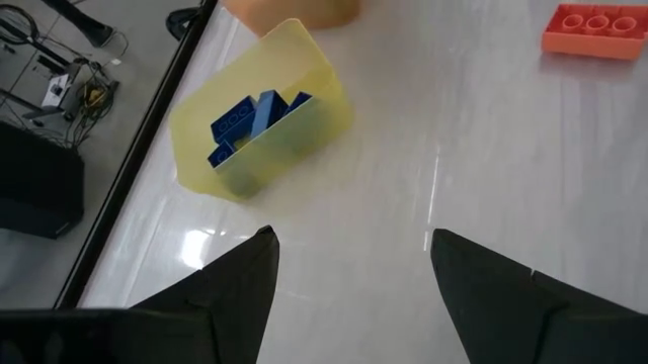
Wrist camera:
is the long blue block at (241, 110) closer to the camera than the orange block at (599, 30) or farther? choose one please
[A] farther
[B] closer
[A] farther
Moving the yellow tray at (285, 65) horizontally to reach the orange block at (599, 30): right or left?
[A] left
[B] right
[B] right
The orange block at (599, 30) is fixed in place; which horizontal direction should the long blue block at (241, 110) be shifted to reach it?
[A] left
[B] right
[B] right
